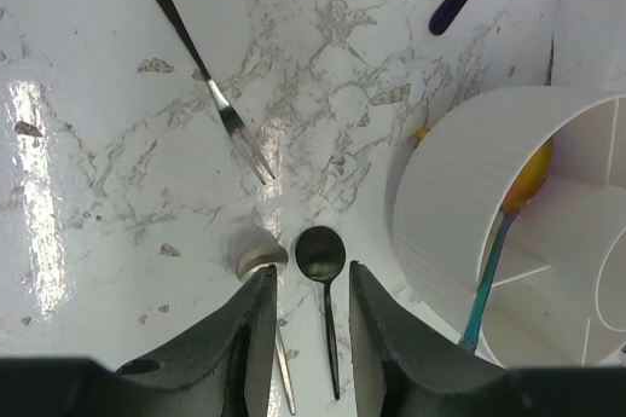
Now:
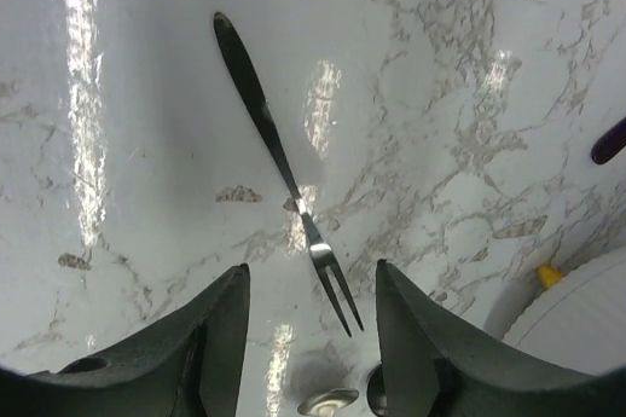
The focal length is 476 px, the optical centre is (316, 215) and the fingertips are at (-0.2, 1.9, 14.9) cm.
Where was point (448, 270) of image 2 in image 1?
[340, 135]
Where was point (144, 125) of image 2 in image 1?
[74, 7]
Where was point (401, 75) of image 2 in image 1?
out of view
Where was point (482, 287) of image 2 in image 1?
[373, 151]
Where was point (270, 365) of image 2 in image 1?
[206, 233]
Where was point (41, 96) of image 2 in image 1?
out of view
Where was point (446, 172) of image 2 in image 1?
[317, 45]
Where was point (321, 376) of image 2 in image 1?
[253, 244]
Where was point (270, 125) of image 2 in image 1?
[171, 6]
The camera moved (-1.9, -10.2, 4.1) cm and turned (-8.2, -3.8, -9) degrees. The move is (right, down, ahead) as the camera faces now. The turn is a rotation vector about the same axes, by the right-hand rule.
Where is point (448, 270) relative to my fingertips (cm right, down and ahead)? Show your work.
Match in image 1: (340, 135)
Lens distortion: small
With the camera's turn undone = (340, 135) rotated by (8.2, 3.8, 9) degrees = (391, 70)
Parallax in y = 70 - 270 = -200 px
Pixels from centre = 70 - 215 = -145 px
Depth = (focal length * move down - pixels from centre * move ahead) / parallax = (476 * (-10.2) - (-145) * 4.1) / (-200) = (-4855.2 - (-594.5)) / (-200) = -4260.7 / (-200) = 21.3 cm
Right of the camera = (x - centre x) * depth / focal length = (448 - 316) * 21.3 / 476 = 5.9 cm
Down from the camera = (y - centre y) * depth / focal length = (270 - 215) * 21.3 / 476 = 2.5 cm
Offset = (right, down, depth) - fingertips = (5.9, 2.5, 21.3) - (-0.2, 1.9, 14.9) = (6.1, 0.6, 6.4) cm
Would closing now pinch that exact spot? no
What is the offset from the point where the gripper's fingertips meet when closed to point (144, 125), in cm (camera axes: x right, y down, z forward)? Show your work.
Match in image 1: (74, 7)
Lens distortion: small
With the camera's turn undone = (74, 7) rotated by (8.2, 3.8, 9) degrees = (137, -108)
Parallax in y = -108 - 125 = -233 px
Pixels from centre = -108 - 215 = -323 px
Depth = (focal length * move down - pixels from centre * move ahead) / parallax = (476 * (-10.2) - (-323) * 4.1) / (-233) = (-4855.2 - (-1324.3)) / (-233) = -3530.9 / (-233) = 15.2 cm
Right of the camera = (x - centre x) * depth / focal length = (144 - 316) * 15.2 / 476 = -5.5 cm
Down from the camera = (y - centre y) * depth / focal length = (125 - 215) * 15.2 / 476 = -2.9 cm
Offset = (right, down, depth) - fingertips = (-5.5, -2.9, 15.2) - (-0.2, 1.9, 14.9) = (-5.3, -4.8, 0.3) cm
Would closing now pinch that exact spot? no
